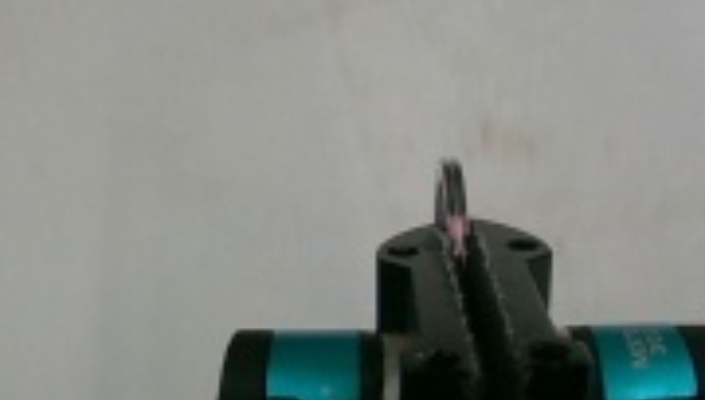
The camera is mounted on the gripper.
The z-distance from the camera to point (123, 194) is 25 cm.
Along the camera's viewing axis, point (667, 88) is 24 cm out.
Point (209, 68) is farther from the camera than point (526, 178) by 4 cm.
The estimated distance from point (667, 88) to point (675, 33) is 2 cm.
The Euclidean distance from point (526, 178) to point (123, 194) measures 11 cm.
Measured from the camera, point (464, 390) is 8 cm away.
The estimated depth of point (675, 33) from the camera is 25 cm.
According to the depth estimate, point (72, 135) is 27 cm from the camera.
